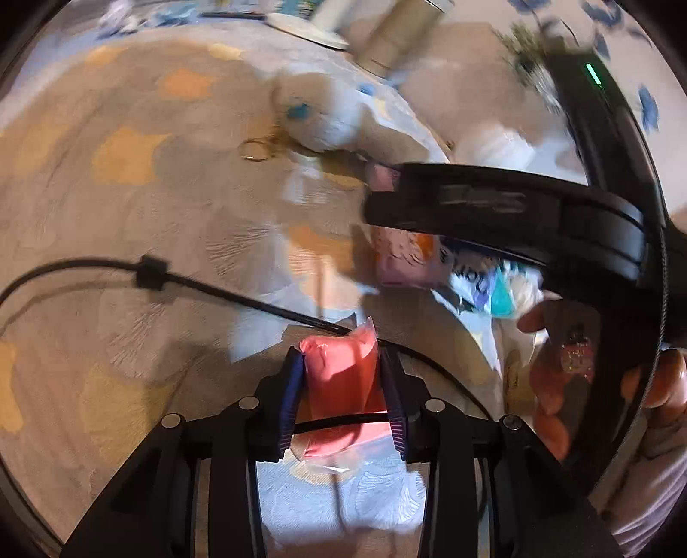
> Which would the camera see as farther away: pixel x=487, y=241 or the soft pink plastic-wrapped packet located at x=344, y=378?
The soft pink plastic-wrapped packet located at x=344, y=378.
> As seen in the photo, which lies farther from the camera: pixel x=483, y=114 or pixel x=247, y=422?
Pixel x=483, y=114.
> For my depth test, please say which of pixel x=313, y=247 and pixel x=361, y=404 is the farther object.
Pixel x=313, y=247.
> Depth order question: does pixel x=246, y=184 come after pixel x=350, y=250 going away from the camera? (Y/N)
N.
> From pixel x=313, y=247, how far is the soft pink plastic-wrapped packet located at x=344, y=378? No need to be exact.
About 0.08 metres.
